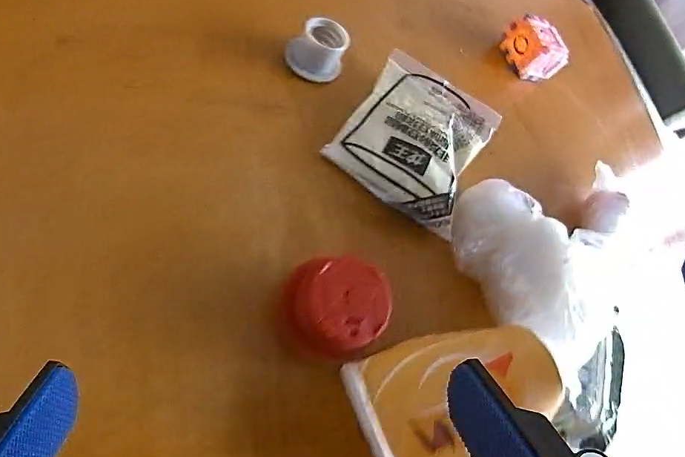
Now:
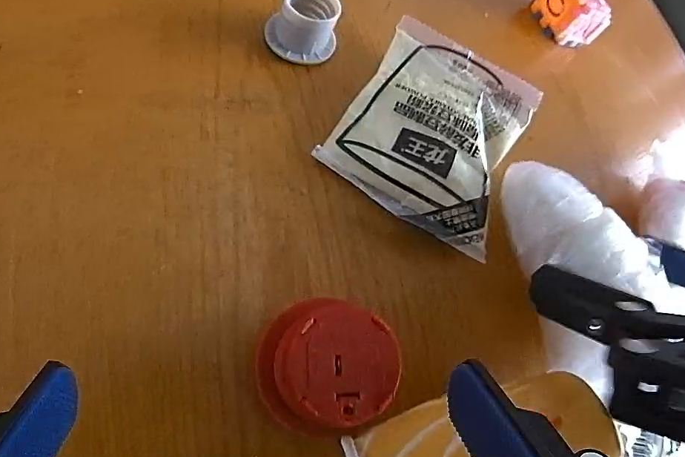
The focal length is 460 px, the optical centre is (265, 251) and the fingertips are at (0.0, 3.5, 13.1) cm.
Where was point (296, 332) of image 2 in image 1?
[314, 274]
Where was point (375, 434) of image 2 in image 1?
[370, 361]
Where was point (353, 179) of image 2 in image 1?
[352, 172]
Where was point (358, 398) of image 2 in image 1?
[360, 324]
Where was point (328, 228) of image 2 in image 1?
[332, 206]
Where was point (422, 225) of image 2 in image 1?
[404, 210]
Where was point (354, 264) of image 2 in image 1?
[352, 235]
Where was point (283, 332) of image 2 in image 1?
[304, 274]
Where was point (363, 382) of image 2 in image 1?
[364, 312]
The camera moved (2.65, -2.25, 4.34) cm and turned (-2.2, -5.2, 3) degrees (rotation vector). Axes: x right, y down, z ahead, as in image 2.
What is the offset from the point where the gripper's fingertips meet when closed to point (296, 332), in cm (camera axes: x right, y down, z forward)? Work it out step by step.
Same point in image 1: (314, 274)
Lens distortion: small
Corrected for the turn = (314, 274) rotated by (2.2, 5.2, -3) degrees = (357, 253)
Parallax in y = 253 - 332 = -79 px
Pixels from centre = 253 - 251 = 2 px
Depth = (focal length × move down - pixels from centre × move ahead) / parallax = (460 × (-2.25) - 2 × 4.34) / (-79) = (-1035 - 8.68) / (-79) = -1043.68 / (-79) = 13.2 cm
Right of the camera = (x - centre x) × depth / focal length = (296 - 265) × 13.2 / 460 = 0.9 cm
Down from the camera = (y - centre y) × depth / focal length = (332 - 251) × 13.2 / 460 = 2.3 cm
From the fingertips = (right, down, depth) - fingertips = (0.9, 2.3, 13.2) - (0.0, 3.5, 13.1) = (0.9, -1.2, 0.1) cm
Would closing now pinch that exact spot? maybe
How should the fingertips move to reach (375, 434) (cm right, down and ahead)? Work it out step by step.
Same point in image 1: (370, 361)
Lens distortion: too large to triangulate
Depth by eye ≈ 13.3 cm
Right of the camera ≈ 3.4 cm
Down from the camera ≈ 5.7 cm
From the fingertips = (right, down, depth) - fingertips = (3.4, 5.7, 13.3) - (0.0, 3.5, 13.1) = (3.4, 2.2, 0.2) cm
Would closing now pinch that exact spot? no
